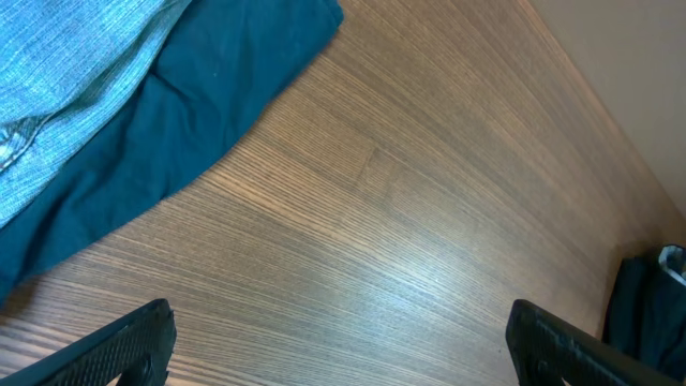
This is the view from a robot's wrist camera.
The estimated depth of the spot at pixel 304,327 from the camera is 30 cm.
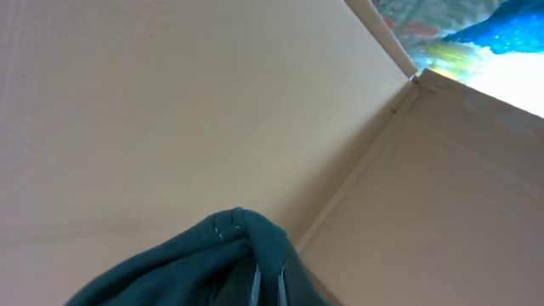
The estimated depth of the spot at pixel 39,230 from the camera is 34 cm.
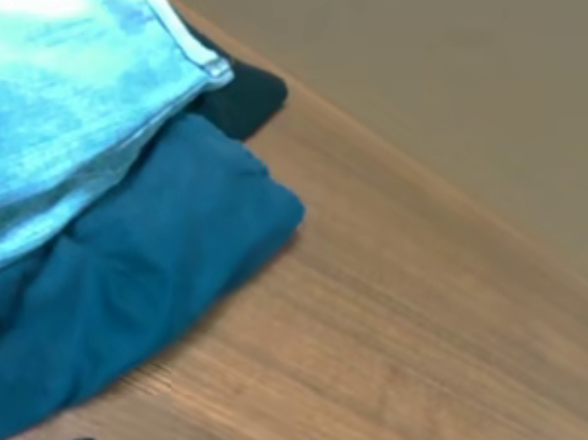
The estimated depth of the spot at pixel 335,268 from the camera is 42 cm.
